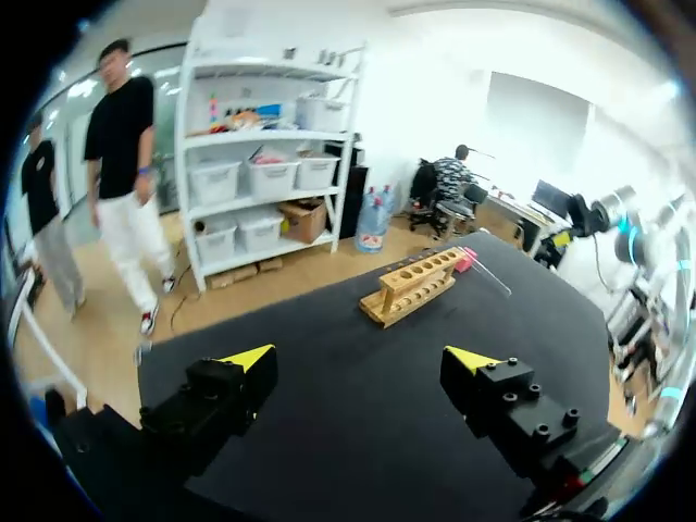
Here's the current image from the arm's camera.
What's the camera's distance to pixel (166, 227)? approx. 192.5 centimeters
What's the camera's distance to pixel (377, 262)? approx. 198.0 centimeters
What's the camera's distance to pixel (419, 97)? approx. 200.1 centimeters
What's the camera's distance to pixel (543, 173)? approx. 185.8 centimeters
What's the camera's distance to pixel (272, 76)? approx. 119.7 centimeters
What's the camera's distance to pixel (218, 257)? approx. 133.6 centimeters
